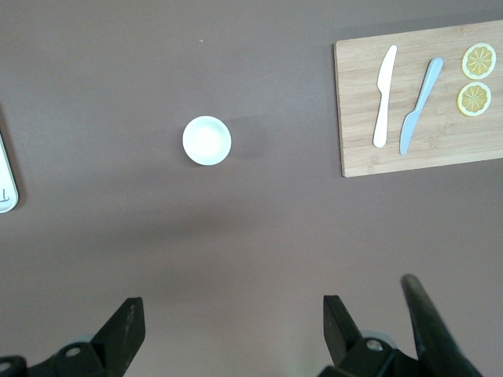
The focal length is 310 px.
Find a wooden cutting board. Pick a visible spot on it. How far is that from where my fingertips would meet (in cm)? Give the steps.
Where the fingertips would meet: pixel (233, 300), depth ≈ 16.4 cm
Wooden cutting board: pixel (448, 137), depth ≈ 55.2 cm
Forward = object depth − fingertip depth = 55.2 − 16.4 = 38.8 cm
Right of the fingertips ≈ 36.8 cm
Down from the fingertips ≈ -15.5 cm
Straight-line distance = √(forward² + right² + down²) = √(38.8² + 36.8² + (-15.5)²) = 55.7 cm
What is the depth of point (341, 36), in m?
0.52
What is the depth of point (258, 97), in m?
0.54
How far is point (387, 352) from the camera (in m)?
0.10
